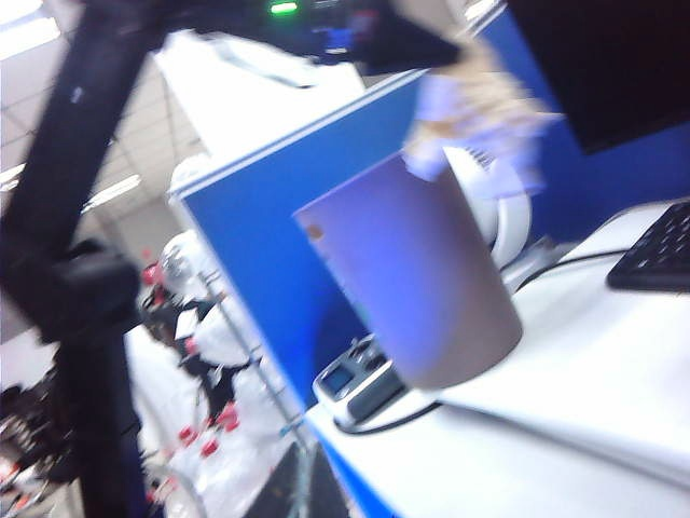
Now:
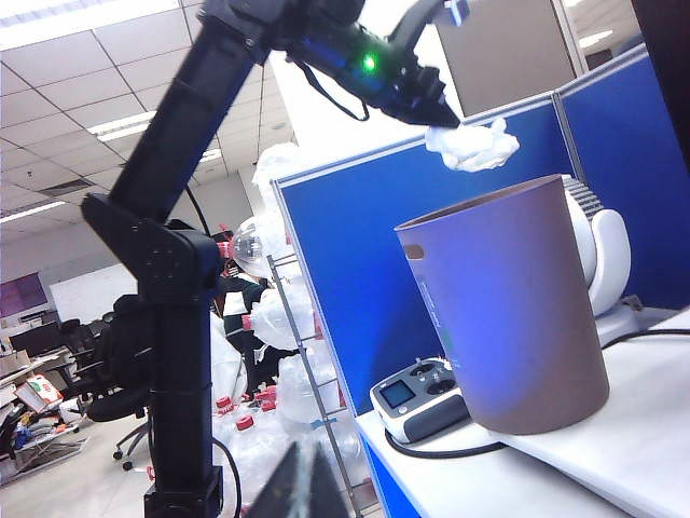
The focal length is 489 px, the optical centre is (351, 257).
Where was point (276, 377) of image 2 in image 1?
[233, 395]
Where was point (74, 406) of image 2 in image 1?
[34, 473]
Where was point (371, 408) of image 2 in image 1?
[317, 400]
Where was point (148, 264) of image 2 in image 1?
moved
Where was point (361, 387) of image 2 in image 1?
[305, 382]
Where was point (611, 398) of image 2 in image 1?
[526, 333]
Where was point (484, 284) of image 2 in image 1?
[383, 250]
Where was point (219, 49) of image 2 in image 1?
moved
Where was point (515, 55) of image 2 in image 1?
hidden
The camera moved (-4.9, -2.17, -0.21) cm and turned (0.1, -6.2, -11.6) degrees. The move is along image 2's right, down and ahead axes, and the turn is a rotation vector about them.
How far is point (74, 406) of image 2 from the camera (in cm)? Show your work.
Match in image 1: (34, 473)
Lens distortion: small
Corrected for the turn = (34, 473) rotated by (-0.1, 6.2, 11.6) degrees = (70, 401)
Shift in y = 401 - 406 = -5 px, too small to triangulate
Depth by eye: about 372.7 cm
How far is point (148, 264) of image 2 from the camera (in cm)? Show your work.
Match in image 1: it moved, so can't triangulate
Depth by eye: about 44.7 cm
